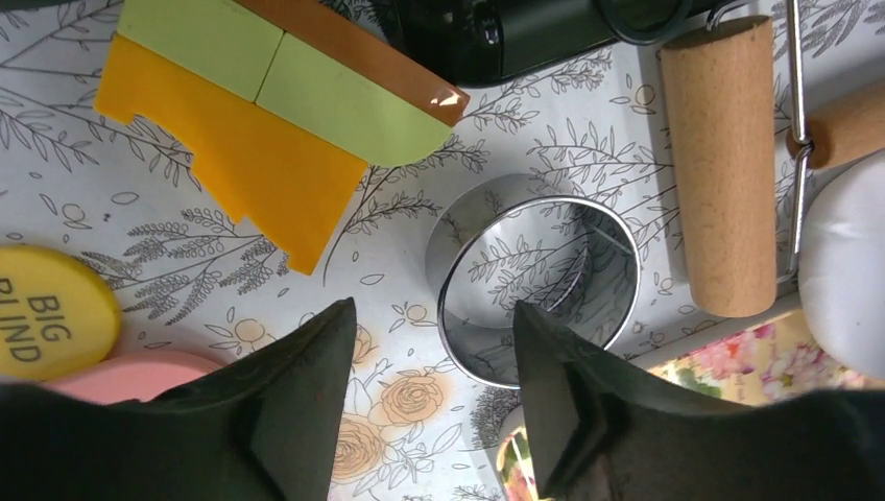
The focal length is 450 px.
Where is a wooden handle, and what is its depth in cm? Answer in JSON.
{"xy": [846, 125], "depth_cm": 15.2}
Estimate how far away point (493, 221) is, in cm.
13.2
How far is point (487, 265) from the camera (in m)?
0.176
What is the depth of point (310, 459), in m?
0.092
